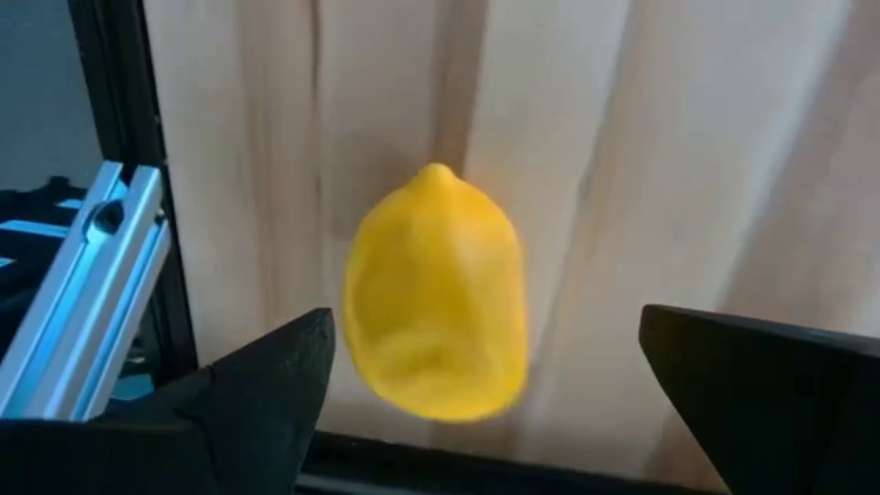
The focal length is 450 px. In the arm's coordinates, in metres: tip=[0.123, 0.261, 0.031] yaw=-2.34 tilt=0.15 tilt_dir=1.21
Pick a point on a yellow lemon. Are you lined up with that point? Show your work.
Yellow lemon: pixel (432, 293)
Where the gripper would land: (489, 317)
Offset right in the image ≈ -0.014 m
Offset up in the image ≈ 0.006 m
Image right, in the arm's axes = (cos(yaw), sin(yaw)) = (cos(-2.34), sin(-2.34)) = (-0.696, -0.718)
Image up, in the arm's axes = (-sin(yaw), cos(yaw)) = (0.718, -0.696)
Move = offset right × image right + offset up × image up = -0.014 × (-0.696, -0.718) + 0.006 × (0.718, -0.696) = (0.014, 0.006) m
New position = tip + move = (0.123, 0.261) + (0.014, 0.006) = (0.137, 0.267) m
Length of the move = √(0.014² + 0.006²) = 0.015 m
Lined up (within 0.02 m)? 0.015 < 0.02, so yes
